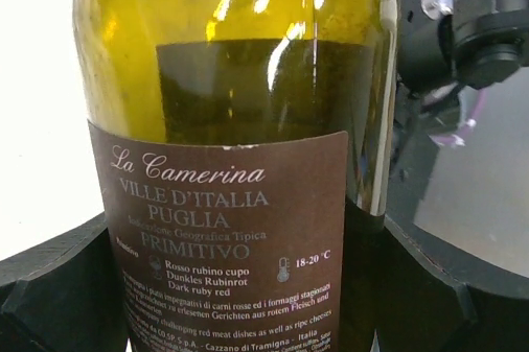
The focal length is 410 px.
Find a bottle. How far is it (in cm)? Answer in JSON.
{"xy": [235, 18], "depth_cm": 6.6}
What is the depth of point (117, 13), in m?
0.070
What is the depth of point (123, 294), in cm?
9.8
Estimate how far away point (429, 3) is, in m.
0.453
